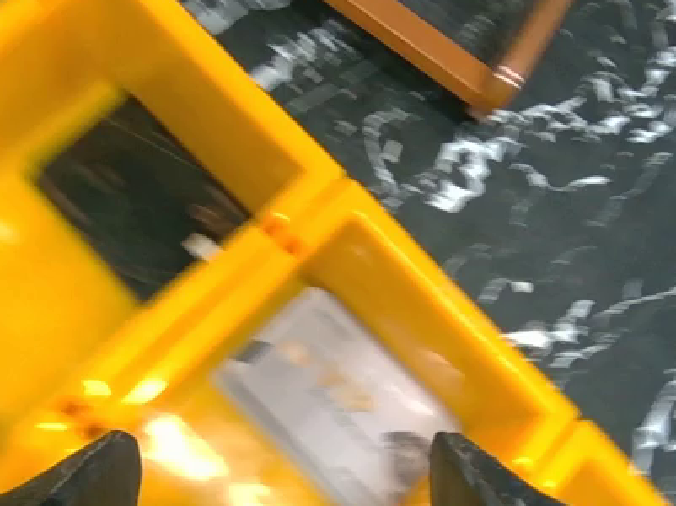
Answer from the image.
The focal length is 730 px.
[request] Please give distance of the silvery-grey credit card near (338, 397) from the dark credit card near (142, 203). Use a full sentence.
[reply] The distance of the silvery-grey credit card near (338, 397) from the dark credit card near (142, 203) is about 11.7 centimetres.
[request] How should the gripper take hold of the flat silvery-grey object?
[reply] Gently, by its opposite edges
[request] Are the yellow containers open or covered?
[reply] Open
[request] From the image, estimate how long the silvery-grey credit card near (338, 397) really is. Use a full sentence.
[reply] At its longest, the silvery-grey credit card near (338, 397) measures roughly 9.4 centimetres.
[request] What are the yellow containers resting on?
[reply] The yellow containers are resting on a dark surface with white, marble-like veins.
